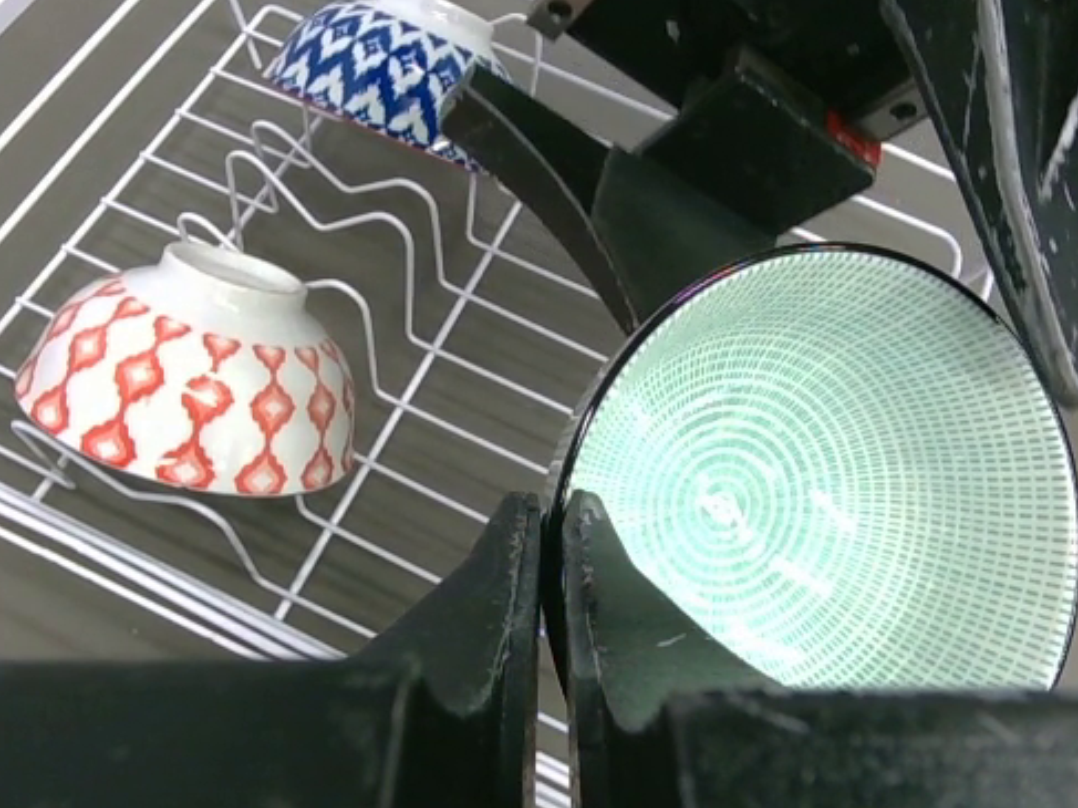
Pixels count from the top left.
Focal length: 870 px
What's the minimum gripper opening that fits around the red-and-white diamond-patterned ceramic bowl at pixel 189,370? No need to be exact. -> Close to 10 centimeters.
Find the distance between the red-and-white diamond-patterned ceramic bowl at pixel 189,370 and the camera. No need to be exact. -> The red-and-white diamond-patterned ceramic bowl at pixel 189,370 sits about 27 centimeters away.
